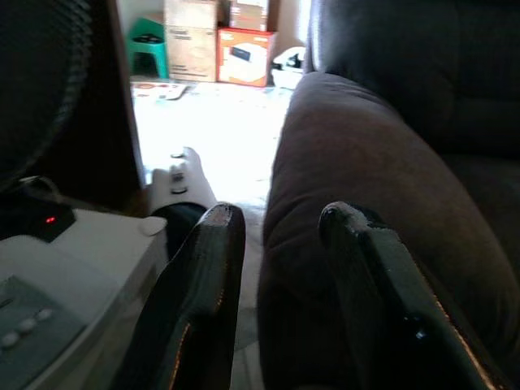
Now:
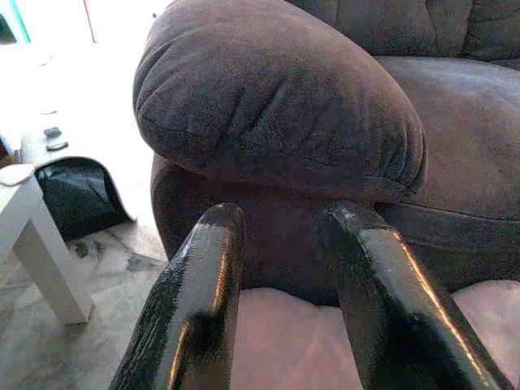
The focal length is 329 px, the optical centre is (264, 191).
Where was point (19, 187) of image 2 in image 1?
[153, 238]
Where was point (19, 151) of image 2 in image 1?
[150, 186]
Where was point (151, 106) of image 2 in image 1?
[280, 255]
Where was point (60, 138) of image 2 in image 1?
[182, 182]
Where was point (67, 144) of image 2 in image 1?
[186, 189]
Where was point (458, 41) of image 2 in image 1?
out of view
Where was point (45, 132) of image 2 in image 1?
[172, 175]
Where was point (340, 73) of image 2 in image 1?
[440, 252]
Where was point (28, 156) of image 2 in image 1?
[156, 194]
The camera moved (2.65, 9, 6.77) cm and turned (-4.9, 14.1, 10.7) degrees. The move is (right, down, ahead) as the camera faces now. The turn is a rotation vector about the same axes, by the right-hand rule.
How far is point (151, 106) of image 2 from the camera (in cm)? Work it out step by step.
In image 1: (280, 255)
Lens distortion: small
With the camera's turn undone = (280, 255) rotated by (4.9, -14.1, -10.7) degrees = (208, 230)
Shift in y = 230 - 106 = 124 px
Pixels from centre = 230 - 191 = 39 px
Depth = (focal length * move down - pixels from centre * move ahead) / shift = (329 * 9 - 39 * 6.77) / 124 = (2961 - 264.03) / 124 = 2696.97 / 124 = 21.7 cm
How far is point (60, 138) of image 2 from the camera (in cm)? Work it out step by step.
In image 1: (182, 182)
Lens distortion: small
With the camera's turn undone = (182, 182) rotated by (4.9, -14.1, -10.7) degrees = (85, 177)
Shift in y = 177 - 138 = 39 px
Pixels from centre = 177 - 191 = -14 px
Depth = (focal length * move down - pixels from centre * move ahead) / shift = (329 * 9 - (-14) * 6.77) / 39 = (2961 - (-94.78)) / 39 = 3055.78 / 39 = 78.4 cm
